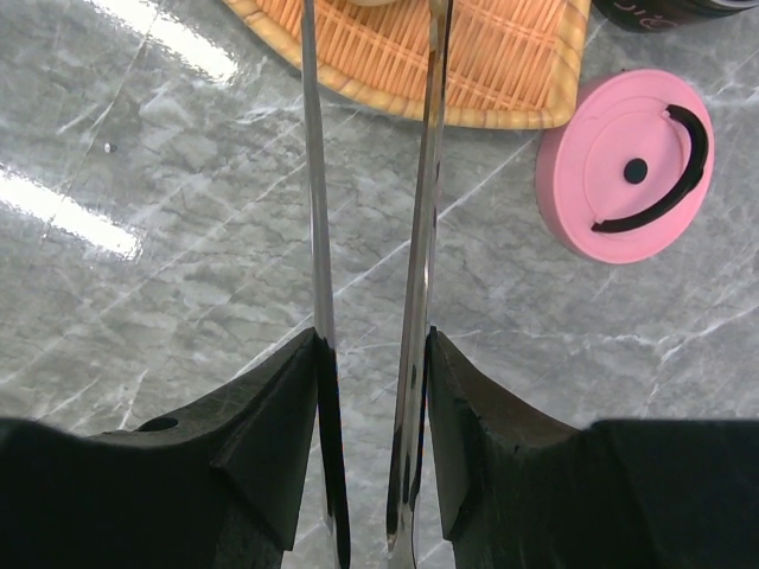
- Out of the steel-lined black pot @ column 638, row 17 and the orange woven tray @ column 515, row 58, which is closer to the end effector?
- The jaws are nearer to one of the steel-lined black pot and the orange woven tray, namely the orange woven tray.
- Robot, how far forward along the approach axis is the pink lid from your fingertips in centimetres?
- To be level with the pink lid, the gripper must still advance 16.4 centimeters.
- I want to know how far the curved black strap @ column 691, row 177 is from the camera. Report lengths in centimetres.
- The range from the camera to the curved black strap @ column 691, row 177 is 26.1 centimeters.
- gripper to the pink lid: go left or go right?
- To line up with the pink lid, the gripper must shift right.
